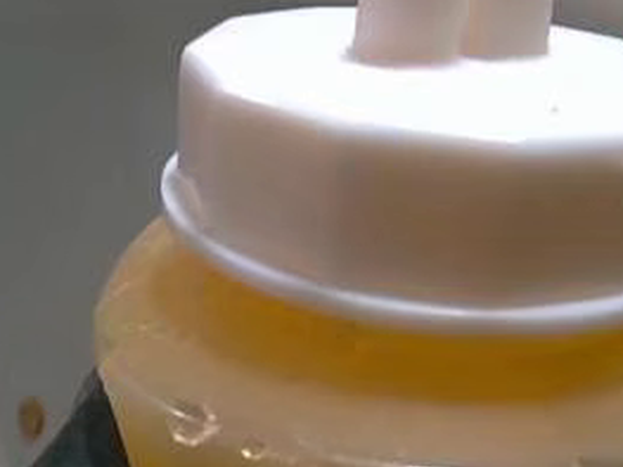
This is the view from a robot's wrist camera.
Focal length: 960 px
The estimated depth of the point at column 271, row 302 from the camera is 61 millimeters.
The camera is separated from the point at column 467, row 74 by 63 millimeters.
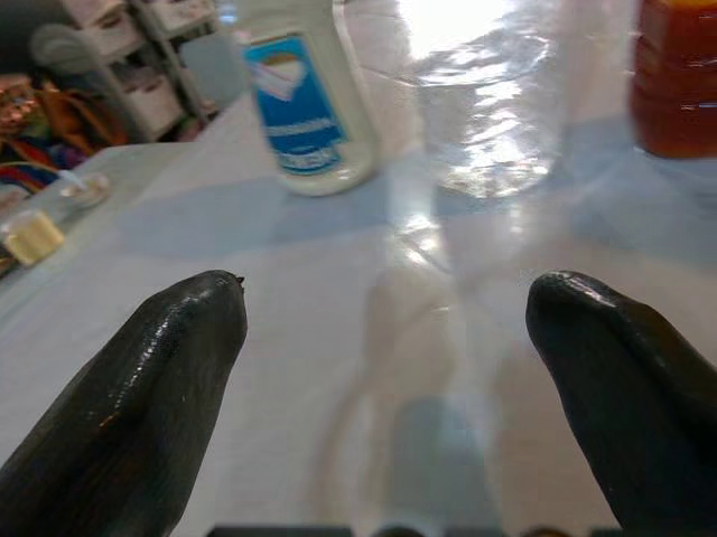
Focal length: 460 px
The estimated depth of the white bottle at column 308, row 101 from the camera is 210 millimeters.
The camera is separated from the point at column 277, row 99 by 210 millimeters.
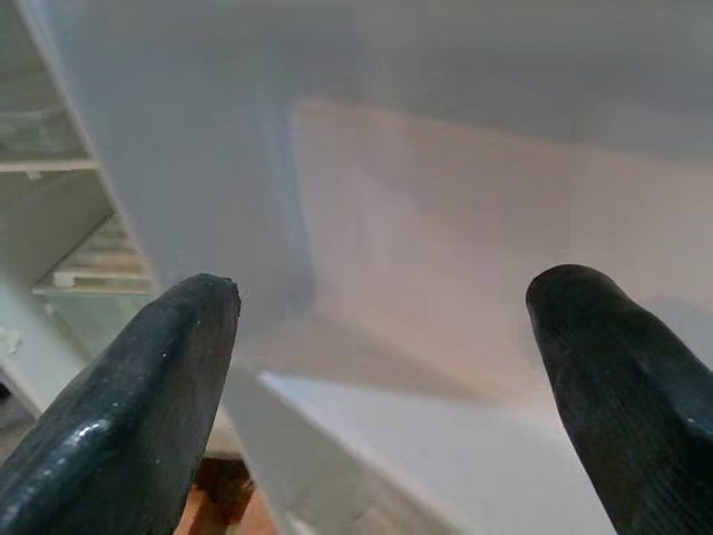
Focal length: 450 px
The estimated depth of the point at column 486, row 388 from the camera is 213 millimeters.
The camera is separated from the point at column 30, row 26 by 158 millimeters.
